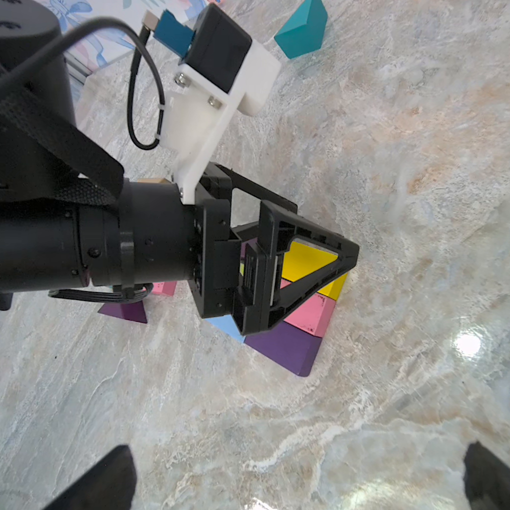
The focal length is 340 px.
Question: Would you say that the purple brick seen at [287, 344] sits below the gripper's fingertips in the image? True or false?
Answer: false

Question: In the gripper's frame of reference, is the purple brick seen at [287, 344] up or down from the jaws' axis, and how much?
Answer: down by 7.6 cm

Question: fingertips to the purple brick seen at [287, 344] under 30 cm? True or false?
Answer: true

